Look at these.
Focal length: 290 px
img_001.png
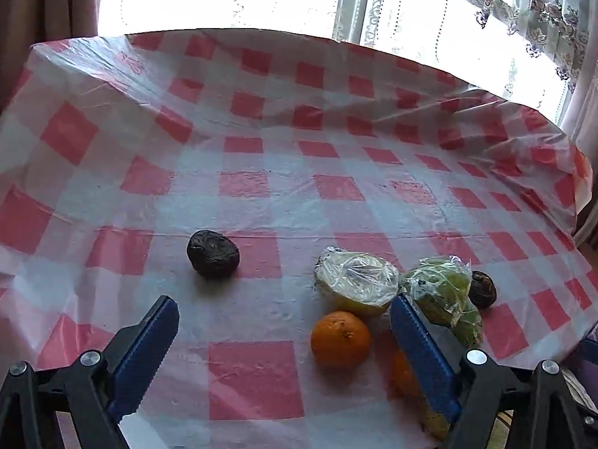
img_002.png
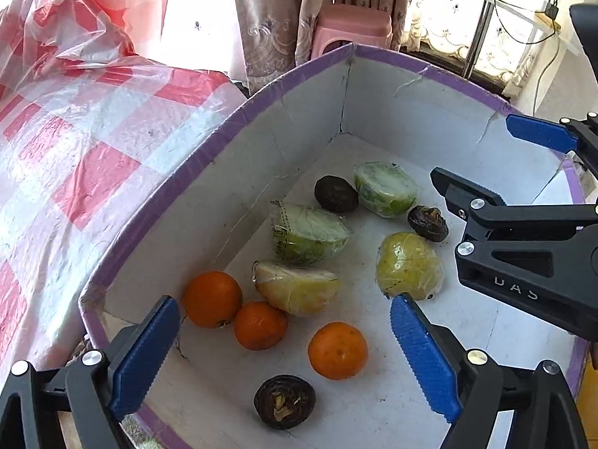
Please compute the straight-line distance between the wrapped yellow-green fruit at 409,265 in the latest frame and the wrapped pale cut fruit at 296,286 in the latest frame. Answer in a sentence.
The direct distance between the wrapped yellow-green fruit at 409,265 in the latest frame and the wrapped pale cut fruit at 296,286 in the latest frame works out to 0.095 m.

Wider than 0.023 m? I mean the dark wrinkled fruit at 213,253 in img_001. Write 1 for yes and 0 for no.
1

